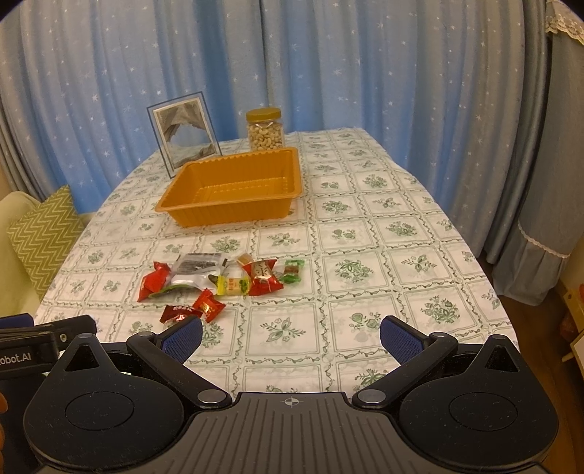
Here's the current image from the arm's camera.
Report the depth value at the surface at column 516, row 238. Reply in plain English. 101.9 centimeters or so.
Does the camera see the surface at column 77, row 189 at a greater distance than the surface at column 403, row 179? Yes
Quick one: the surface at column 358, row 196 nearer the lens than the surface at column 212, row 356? No
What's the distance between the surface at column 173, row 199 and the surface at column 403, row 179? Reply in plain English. About 50.0 centimeters apart.
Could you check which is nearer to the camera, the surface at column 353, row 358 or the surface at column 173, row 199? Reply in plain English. That's the surface at column 353, row 358.
